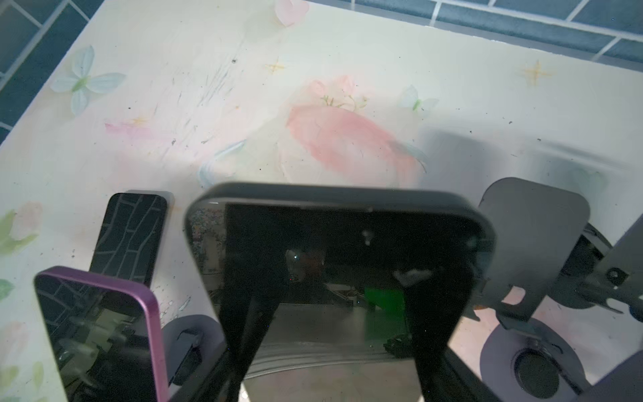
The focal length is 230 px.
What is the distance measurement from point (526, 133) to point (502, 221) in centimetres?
17.2

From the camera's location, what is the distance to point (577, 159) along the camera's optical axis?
24.9 centimetres

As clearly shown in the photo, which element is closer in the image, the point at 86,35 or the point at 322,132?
the point at 322,132

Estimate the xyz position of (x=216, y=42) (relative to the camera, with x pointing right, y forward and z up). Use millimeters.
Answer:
(-162, 333, 230)

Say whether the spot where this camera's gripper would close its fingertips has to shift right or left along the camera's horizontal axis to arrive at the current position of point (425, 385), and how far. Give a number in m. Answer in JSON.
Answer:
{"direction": "right", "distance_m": 0.034}

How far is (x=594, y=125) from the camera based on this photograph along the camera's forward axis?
257mm

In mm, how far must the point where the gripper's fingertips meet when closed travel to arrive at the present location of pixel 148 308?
95

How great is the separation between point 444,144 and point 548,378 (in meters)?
0.228

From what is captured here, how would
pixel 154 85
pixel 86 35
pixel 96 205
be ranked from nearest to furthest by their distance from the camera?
pixel 96 205 < pixel 154 85 < pixel 86 35

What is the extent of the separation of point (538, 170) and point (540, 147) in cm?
2.6

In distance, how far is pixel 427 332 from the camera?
6.5 centimetres

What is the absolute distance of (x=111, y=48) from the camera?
34.7cm

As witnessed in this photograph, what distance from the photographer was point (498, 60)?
0.287m

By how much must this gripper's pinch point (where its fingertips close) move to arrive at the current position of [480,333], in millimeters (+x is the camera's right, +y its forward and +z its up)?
(147, 120, -59)

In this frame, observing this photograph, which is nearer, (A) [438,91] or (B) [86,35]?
(A) [438,91]

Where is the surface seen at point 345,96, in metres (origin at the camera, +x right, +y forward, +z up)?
(0.024, 0.292, 0.136)

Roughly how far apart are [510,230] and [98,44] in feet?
1.898

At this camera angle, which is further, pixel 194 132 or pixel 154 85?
pixel 154 85

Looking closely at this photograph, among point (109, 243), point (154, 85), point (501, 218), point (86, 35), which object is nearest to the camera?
point (501, 218)

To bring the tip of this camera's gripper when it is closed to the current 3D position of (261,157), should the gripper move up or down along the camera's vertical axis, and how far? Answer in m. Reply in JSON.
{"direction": "up", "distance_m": 0.110}

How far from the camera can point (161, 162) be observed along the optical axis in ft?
0.950

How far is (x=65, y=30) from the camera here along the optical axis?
0.377 m

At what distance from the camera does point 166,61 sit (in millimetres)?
332

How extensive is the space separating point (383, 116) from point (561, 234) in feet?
0.648

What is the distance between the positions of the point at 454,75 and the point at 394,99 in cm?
8.2

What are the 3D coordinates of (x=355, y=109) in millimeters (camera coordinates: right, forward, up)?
(37, 286, 118)

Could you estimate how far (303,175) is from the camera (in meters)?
0.269
